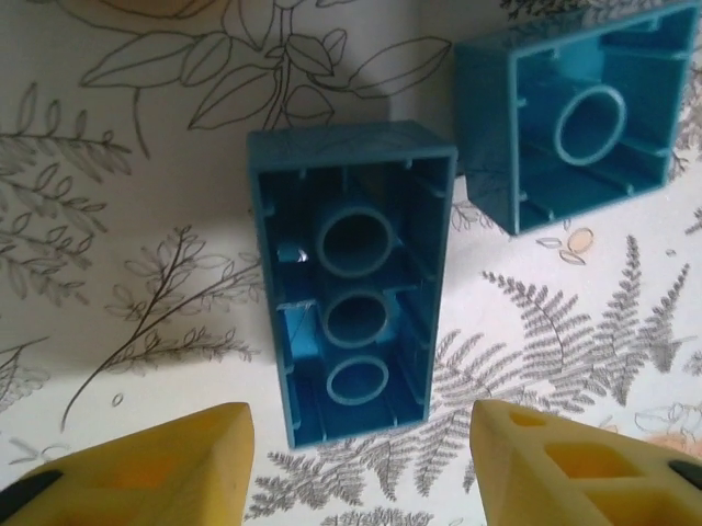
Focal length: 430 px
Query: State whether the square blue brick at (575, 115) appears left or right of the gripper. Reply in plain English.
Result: Measured against the claw, the square blue brick at (575, 115) lies right.
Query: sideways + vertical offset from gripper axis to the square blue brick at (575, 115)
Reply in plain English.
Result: Aligning the claw with the square blue brick at (575, 115) in the gripper frame takes 3.7 cm to the right and 6.3 cm up.
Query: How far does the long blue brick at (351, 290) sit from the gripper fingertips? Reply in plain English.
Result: The distance separating the long blue brick at (351, 290) from the fingertips is 3.5 cm.
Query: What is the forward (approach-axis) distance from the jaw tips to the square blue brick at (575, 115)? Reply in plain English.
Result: Moving straight along its axis, the tool tip reaches the level of the square blue brick at (575, 115) after 0.8 cm.
